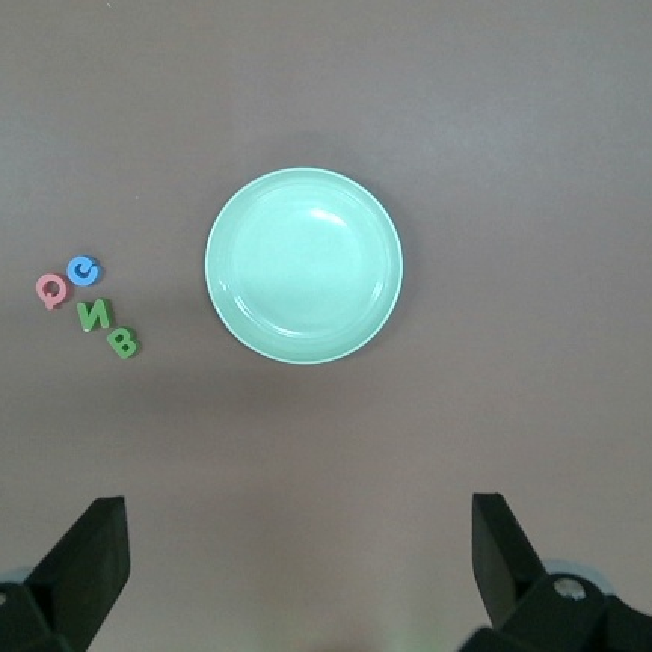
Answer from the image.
[request] Before I do anything, I need to know how wide the pale green plate @ (302, 267) is.
[reply] That'd be about 198 mm.
